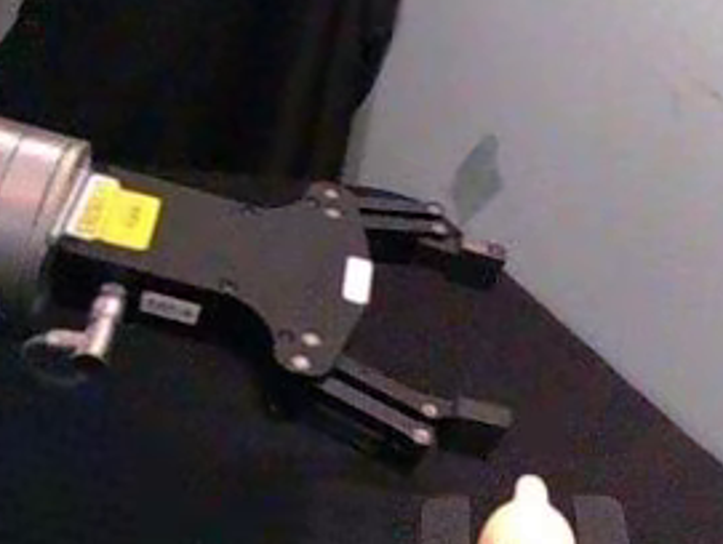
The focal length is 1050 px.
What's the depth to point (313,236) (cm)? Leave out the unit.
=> 35.6
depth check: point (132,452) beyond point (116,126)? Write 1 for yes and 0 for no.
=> 0
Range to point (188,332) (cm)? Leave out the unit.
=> 34.2
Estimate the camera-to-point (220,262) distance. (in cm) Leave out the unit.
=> 33.8
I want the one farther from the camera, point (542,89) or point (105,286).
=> point (542,89)
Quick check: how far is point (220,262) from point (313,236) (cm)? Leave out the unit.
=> 3.5
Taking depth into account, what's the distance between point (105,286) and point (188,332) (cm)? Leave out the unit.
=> 3.0
